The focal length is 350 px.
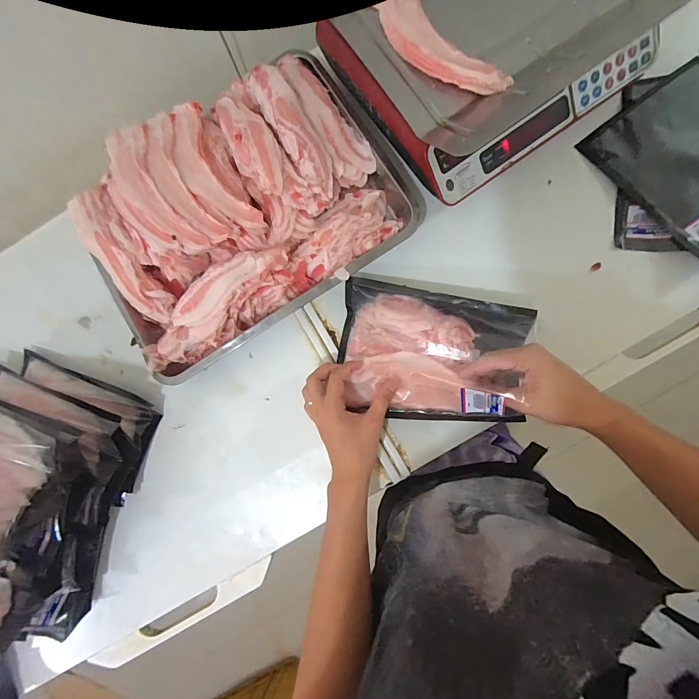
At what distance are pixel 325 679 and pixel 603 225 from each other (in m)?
0.639

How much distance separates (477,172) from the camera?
1.532 ft

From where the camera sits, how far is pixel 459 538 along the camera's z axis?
34.8 centimetres

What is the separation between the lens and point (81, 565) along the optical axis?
1.557ft

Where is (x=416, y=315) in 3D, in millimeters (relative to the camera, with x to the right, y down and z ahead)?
(91, -46, 478)

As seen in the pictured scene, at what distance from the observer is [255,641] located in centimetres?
144.8

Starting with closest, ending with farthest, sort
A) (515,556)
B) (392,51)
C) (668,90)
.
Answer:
(515,556) < (392,51) < (668,90)

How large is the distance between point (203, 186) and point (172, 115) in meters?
0.124

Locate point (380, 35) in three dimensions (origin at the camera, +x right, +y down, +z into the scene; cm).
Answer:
(3.8, -37.9, 42.3)

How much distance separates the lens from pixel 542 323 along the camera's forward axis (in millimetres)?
492

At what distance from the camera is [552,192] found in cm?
50.1

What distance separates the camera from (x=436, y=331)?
18.37 inches

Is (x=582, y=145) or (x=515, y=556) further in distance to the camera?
(x=582, y=145)

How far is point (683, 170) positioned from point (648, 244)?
106 mm

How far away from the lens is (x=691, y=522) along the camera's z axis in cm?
34.7

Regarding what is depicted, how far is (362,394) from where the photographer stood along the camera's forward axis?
482 mm

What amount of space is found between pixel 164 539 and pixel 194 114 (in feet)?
1.990

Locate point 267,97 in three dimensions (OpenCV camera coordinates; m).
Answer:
(-0.111, -0.340, 0.473)

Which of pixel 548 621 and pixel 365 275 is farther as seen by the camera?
pixel 365 275

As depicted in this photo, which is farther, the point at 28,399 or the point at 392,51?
the point at 28,399

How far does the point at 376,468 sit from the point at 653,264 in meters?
0.462

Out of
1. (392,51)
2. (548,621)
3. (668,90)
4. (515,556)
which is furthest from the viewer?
(668,90)

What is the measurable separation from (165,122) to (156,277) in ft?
0.694
